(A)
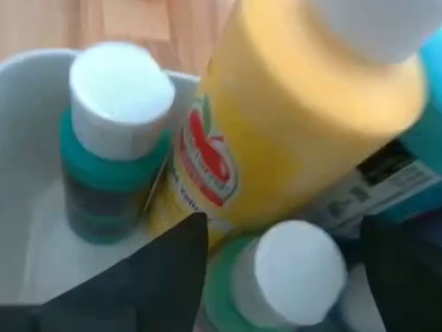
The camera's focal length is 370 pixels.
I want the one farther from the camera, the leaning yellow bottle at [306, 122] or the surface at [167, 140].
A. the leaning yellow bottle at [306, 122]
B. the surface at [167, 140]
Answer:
B
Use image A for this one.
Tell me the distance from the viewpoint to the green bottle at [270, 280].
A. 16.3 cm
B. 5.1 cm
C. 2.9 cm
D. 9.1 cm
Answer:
D
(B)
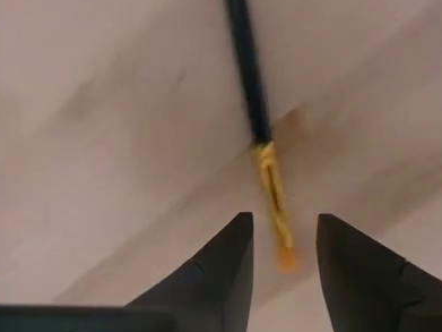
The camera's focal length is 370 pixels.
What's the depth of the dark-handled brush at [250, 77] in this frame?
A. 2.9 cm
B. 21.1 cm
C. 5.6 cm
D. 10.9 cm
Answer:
D
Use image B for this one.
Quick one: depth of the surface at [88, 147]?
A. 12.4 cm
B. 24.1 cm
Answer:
A
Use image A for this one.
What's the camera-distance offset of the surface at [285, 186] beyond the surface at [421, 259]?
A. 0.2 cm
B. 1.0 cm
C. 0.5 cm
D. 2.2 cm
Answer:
D
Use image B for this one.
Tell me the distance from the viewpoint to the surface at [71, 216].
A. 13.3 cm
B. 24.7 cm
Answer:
A
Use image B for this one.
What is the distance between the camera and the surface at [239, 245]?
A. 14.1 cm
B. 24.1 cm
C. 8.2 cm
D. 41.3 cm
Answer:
C
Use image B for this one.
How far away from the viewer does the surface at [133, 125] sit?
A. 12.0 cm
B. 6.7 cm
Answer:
A
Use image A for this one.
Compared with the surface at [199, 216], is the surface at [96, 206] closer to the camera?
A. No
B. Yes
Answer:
A
